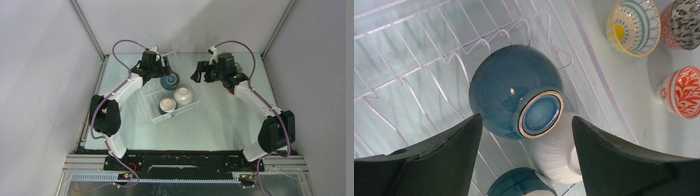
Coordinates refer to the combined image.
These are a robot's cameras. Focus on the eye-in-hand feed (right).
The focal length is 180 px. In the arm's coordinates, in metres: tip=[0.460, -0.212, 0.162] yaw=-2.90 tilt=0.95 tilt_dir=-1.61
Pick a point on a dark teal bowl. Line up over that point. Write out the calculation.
Dark teal bowl: pixel (509, 86)
Where the gripper would land: (515, 116)
Offset right in the picture ≈ -0.007 m
Offset up in the picture ≈ 0.031 m
Picture right, in the arm's axes = (cos(yaw), sin(yaw)) = (cos(-2.90), sin(-2.90)) = (-0.971, -0.239)
Picture up, in the arm's axes = (-sin(yaw), cos(yaw)) = (0.239, -0.971)
Move = offset right · picture right + offset up · picture up = -0.007 · (-0.971, -0.239) + 0.031 · (0.239, -0.971) = (0.014, -0.028) m
Target = tip + move = (0.460, -0.212) + (0.014, -0.028) = (0.474, -0.240) m
Length of the move = √(0.014² + (-0.028)²) = 0.031 m
Lined up to begin with (within 0.02 m)? 0.031 ≥ 0.02, so no
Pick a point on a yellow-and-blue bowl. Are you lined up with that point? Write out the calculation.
Yellow-and-blue bowl: pixel (633, 26)
Where the gripper would land: (515, 116)
Offset right in the picture ≈ 0.289 m
Offset up in the picture ≈ 0.172 m
Picture right, in the arm's axes = (cos(yaw), sin(yaw)) = (cos(-2.90), sin(-2.90)) = (-0.971, -0.239)
Picture up, in the arm's axes = (-sin(yaw), cos(yaw)) = (0.239, -0.971)
Move = offset right · picture right + offset up · picture up = 0.289 · (-0.971, -0.239) + 0.172 · (0.239, -0.971) = (-0.240, -0.236) m
Target = tip + move = (0.460, -0.212) + (-0.240, -0.236) = (0.220, -0.448) m
Length of the move = √((-0.240)² + (-0.236)²) = 0.337 m
Lined up (within 0.02 m)? 0.337 ≥ 0.02, so no
